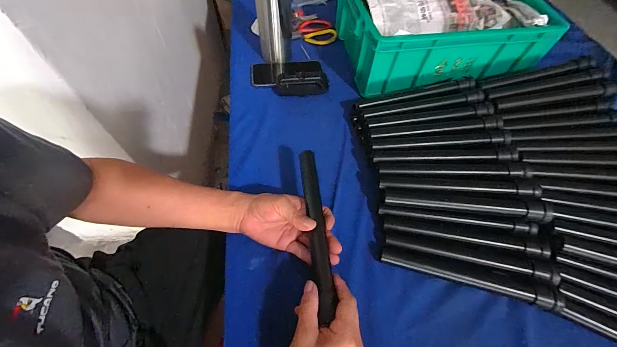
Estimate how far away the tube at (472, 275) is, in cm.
40.1
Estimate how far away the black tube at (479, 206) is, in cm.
43.5
